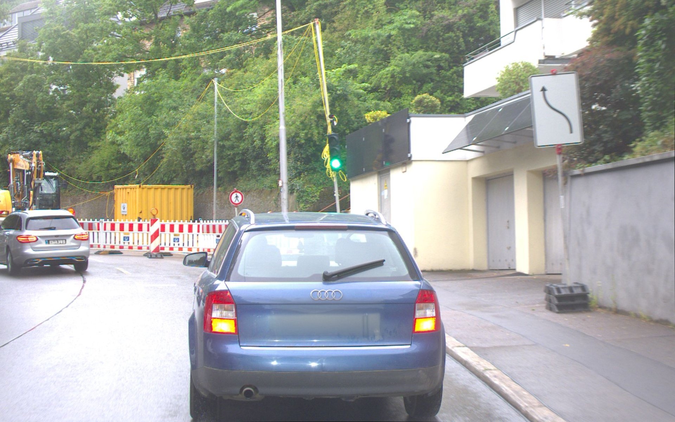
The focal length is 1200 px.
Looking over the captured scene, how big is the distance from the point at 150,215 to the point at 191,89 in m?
6.79

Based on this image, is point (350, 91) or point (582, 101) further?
point (350, 91)

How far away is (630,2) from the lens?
52.1 feet

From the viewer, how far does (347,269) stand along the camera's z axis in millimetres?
7402

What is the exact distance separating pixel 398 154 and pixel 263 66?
63.0 ft

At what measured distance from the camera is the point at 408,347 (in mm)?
7133

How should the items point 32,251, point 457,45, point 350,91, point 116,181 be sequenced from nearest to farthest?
1. point 32,251
2. point 350,91
3. point 457,45
4. point 116,181

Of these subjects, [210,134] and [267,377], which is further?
[210,134]

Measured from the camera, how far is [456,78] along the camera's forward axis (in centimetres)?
3875

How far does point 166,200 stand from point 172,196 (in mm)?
271

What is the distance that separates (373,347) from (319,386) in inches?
15.5

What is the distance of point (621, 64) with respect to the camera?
1566cm

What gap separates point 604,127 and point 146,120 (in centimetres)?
3516

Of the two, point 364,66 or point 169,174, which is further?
point 169,174

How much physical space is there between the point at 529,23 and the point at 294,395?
90.1 ft

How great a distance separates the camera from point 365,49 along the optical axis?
132 ft

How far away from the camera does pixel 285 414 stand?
8.08 meters

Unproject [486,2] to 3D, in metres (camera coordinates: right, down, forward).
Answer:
(4.93, -6.61, 39.19)

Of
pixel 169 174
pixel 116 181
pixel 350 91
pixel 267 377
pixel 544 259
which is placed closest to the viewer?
pixel 267 377

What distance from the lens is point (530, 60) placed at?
1152 inches

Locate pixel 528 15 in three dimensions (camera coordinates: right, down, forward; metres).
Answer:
(5.34, -5.26, 33.29)

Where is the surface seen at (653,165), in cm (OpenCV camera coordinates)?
(355, -46, 1345)

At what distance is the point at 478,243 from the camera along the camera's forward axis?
2636 cm
